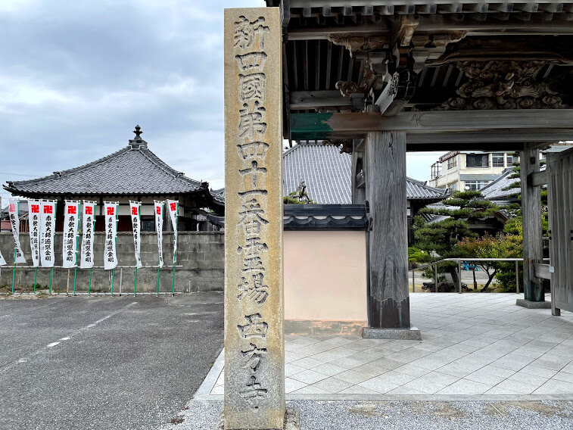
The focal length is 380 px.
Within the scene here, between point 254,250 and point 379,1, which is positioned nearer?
point 254,250

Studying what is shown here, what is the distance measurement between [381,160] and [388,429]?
157 inches

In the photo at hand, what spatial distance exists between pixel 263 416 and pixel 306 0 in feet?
13.1

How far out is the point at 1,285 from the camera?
13128 mm

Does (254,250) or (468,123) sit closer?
(254,250)

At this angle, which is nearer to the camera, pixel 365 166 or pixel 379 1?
pixel 379 1

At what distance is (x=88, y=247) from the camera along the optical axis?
12.9 m

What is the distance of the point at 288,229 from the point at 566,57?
185 inches

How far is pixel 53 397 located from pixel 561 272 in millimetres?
8254

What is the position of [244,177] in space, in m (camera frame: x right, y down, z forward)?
(-0.33, -0.30, 3.02)

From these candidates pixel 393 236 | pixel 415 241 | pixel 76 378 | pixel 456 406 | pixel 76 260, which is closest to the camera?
pixel 456 406

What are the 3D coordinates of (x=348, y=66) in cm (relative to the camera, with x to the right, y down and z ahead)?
(108, -256, 664)

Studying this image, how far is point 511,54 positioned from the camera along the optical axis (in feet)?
18.0

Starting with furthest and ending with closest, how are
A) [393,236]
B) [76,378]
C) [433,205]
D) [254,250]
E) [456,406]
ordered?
[433,205] → [393,236] → [76,378] → [456,406] → [254,250]

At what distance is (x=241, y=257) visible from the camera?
299 centimetres

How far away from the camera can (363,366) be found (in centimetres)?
464

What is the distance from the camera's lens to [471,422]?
322cm

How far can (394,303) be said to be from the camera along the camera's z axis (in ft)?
19.4

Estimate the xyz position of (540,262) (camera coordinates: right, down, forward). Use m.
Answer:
(5.48, 1.02, 8.28)

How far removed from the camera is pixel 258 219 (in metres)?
2.99

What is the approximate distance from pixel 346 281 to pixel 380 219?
1138mm

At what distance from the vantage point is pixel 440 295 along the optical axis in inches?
402

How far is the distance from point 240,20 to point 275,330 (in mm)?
2486
